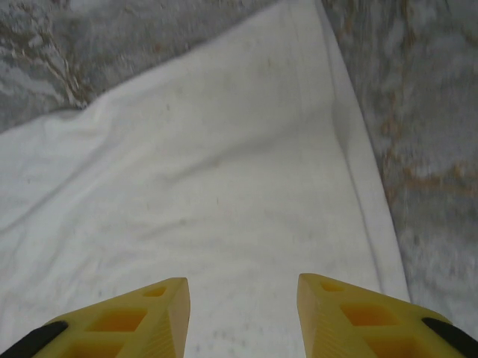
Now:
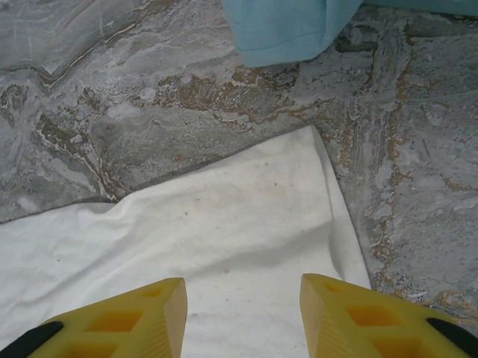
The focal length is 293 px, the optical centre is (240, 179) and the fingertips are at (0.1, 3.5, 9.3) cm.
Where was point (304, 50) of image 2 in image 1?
out of view
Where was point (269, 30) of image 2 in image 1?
out of view
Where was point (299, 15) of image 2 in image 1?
out of view
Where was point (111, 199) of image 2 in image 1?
[82, 106]
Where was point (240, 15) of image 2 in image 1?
out of view
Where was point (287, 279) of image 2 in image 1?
[286, 168]
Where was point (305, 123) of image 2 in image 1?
out of view
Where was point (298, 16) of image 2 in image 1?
out of view
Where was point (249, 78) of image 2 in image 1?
out of view
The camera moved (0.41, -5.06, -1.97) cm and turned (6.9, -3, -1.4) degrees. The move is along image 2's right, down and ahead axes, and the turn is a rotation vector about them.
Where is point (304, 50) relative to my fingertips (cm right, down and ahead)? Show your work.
Same point in image 1: out of view, so can't triangulate
Depth by eye ≈ 15.1 cm
Right of the camera = (x - centre x) · depth / focal length = (304 - 240) · 15.1 / 293 = 3.3 cm
Down from the camera = (y - centre y) · depth / focal length = (50 - 179) · 15.1 / 293 = -6.6 cm
Offset = (right, down, depth) - fingertips = (3.3, -6.6, 15.1) - (0.1, 3.5, 9.3) = (3.2, -10.1, 5.8) cm
Is that point where the fingertips would close? no
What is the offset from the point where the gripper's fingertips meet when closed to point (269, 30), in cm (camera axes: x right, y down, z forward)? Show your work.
Same point in image 1: out of view, so can't triangulate
Depth by eye ≈ 15.8 cm
Right of the camera = (x - centre x) · depth / focal length = (269 - 240) · 15.8 / 293 = 1.6 cm
Down from the camera = (y - centre y) · depth / focal length = (30 - 179) · 15.8 / 293 = -8.0 cm
Offset = (right, down, depth) - fingertips = (1.6, -8.0, 15.8) - (0.1, 3.5, 9.3) = (1.5, -11.5, 6.5) cm
Is that point where the fingertips would close? no
